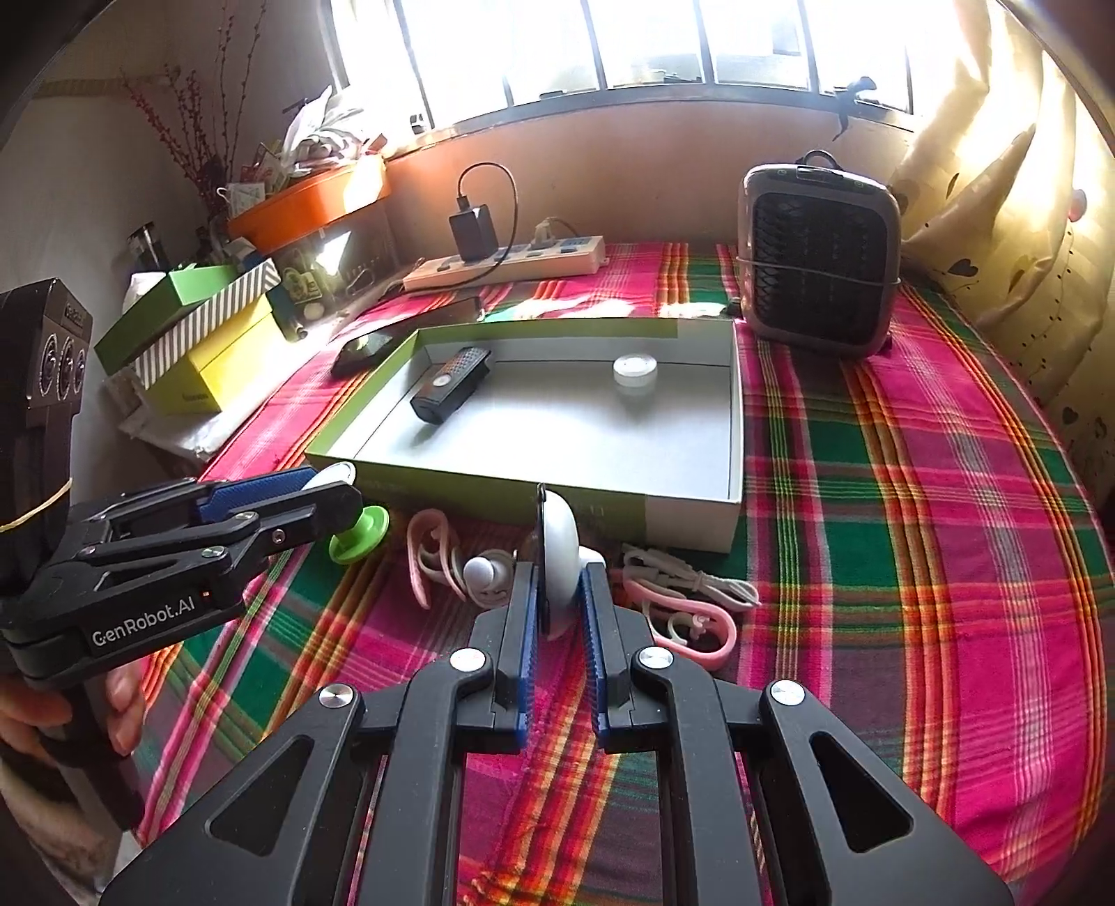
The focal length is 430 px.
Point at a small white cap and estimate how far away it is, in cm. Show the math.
Position in the image: (636, 369)
Edge pixels: (613, 371), (656, 371)
Size in pixels = 656 - 613 = 43 px
Real size ≈ 2.5 cm
Depth = focal length · real size / size in pixels = 430 · 2.5 / 43 = 25.0 cm
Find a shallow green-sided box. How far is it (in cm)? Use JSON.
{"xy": [652, 467], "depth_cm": 21.7}
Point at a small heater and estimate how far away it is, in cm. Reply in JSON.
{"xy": [819, 231], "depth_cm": 20.3}
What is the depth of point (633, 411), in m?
0.249
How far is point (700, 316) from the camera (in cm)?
32.0
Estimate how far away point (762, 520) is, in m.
0.182
